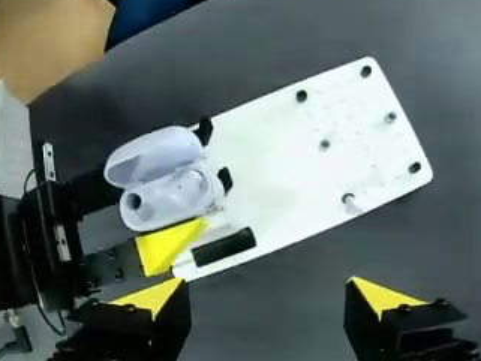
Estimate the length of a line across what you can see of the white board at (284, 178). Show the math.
Physical size ≈ 15.6 cm
Endpoints: (253, 102), (309, 236)
Size in pixels = √((309 − 253)² + (236 − 102)²) = 145 px
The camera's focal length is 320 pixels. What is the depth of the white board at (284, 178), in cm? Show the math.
Distance = focal length × physical size ÷ size in pixels = 320 × 15.6 ÷ 145 = 34.4 cm
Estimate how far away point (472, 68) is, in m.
0.340
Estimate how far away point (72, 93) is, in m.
0.384
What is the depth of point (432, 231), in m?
0.309
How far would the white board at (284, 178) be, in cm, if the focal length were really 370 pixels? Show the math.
Distance = focal length × physical size ÷ size in pixels = 370 × 15.6 ÷ 145 = 39.8 cm
